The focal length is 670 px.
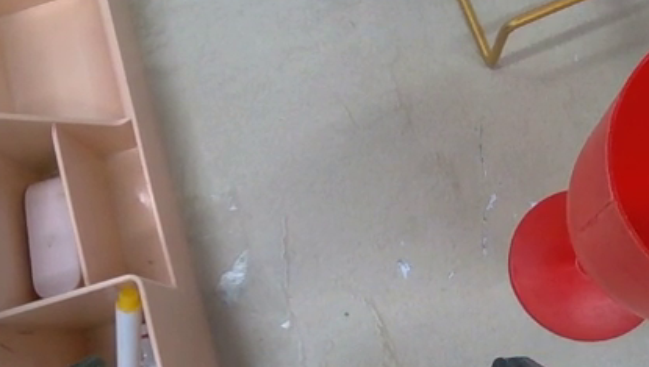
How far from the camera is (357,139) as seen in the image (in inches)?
13.54

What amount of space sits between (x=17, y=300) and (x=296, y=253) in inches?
4.98

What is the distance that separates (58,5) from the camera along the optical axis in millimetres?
345

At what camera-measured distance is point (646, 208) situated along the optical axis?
0.259 metres

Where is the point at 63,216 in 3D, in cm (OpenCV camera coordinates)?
(-11.3, 1.5, 29.4)

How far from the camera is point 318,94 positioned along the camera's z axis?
35.2cm

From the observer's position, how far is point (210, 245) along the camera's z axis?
0.337m

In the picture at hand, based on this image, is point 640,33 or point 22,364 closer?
point 22,364

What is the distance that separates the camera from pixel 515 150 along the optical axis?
336 millimetres

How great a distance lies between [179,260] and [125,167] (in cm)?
5.7

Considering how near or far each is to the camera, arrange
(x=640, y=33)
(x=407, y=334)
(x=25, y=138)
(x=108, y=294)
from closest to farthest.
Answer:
(x=108, y=294) < (x=25, y=138) < (x=407, y=334) < (x=640, y=33)

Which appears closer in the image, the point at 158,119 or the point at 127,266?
the point at 127,266

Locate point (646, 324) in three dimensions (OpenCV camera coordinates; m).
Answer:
(0.154, 0.067, 0.310)

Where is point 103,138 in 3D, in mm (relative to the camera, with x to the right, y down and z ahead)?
(-101, -20, 316)

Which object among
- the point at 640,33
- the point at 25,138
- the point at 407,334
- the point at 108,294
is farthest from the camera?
the point at 640,33

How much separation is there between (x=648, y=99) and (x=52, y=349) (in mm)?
248

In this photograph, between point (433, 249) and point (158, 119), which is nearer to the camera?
point (433, 249)

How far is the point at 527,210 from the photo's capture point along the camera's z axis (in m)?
0.328

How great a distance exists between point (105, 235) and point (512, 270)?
0.191 metres

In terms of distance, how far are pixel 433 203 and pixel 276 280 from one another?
87mm

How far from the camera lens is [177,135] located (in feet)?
1.157

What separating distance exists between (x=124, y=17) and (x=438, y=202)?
18.5cm

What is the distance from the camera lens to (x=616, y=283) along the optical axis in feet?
0.602
